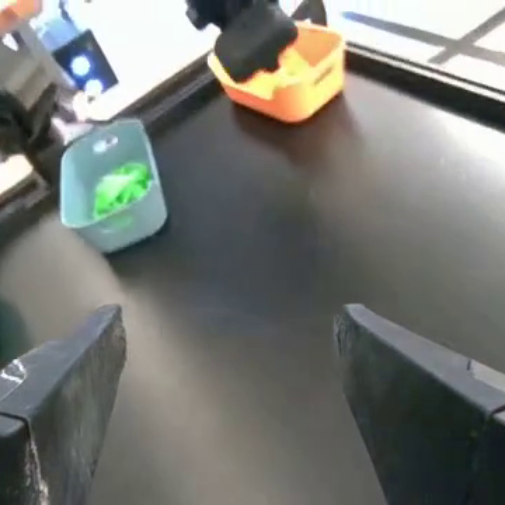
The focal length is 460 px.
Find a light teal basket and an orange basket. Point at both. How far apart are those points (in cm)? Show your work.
Light teal basket: pixel (114, 146), depth ≈ 55.7 cm
Orange basket: pixel (291, 91), depth ≈ 49.3 cm
Offset in the image plane ≈ 20.6 cm
Depth offset = 55.7 - 49.3 = 6.4 cm
Straight-line distance = sqrt(offset in the image plane^2 + depth offset^2) = sqrt(20.6^2 + 6.4^2) = 21.6 cm
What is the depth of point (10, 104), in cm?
49.1
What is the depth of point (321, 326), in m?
0.360
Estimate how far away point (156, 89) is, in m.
0.667
